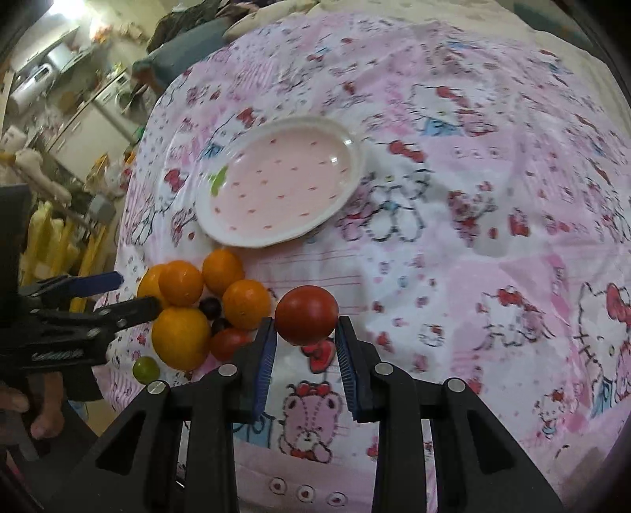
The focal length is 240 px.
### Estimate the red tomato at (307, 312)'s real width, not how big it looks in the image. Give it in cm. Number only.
2.9

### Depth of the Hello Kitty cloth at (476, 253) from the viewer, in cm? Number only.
17.9

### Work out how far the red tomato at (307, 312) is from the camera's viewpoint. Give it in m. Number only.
0.105

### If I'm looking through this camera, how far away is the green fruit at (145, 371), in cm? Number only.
19.5

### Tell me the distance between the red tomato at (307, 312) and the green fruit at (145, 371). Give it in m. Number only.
0.211

